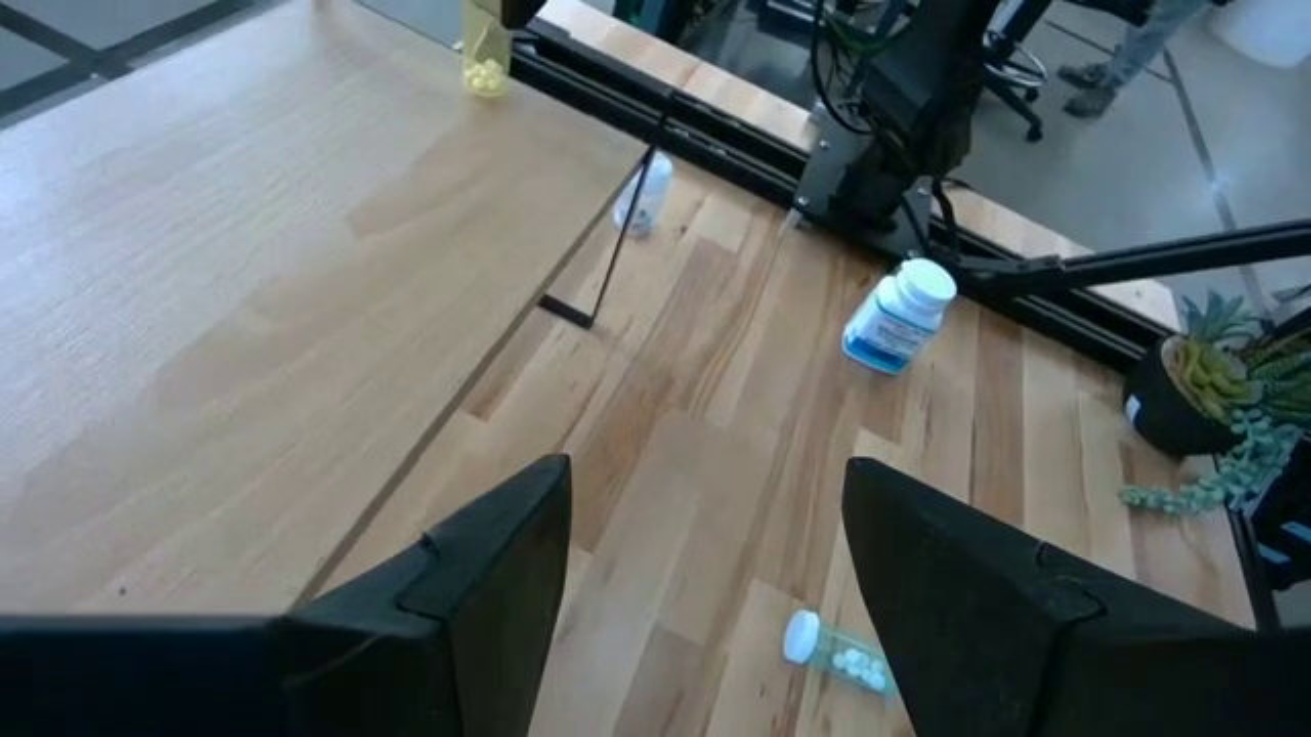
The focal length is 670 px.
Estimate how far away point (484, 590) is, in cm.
6.6
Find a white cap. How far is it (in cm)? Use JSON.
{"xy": [804, 625], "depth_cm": 35.8}
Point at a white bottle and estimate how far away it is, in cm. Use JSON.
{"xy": [894, 324], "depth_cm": 47.8}
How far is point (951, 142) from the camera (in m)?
0.52
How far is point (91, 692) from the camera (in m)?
0.03
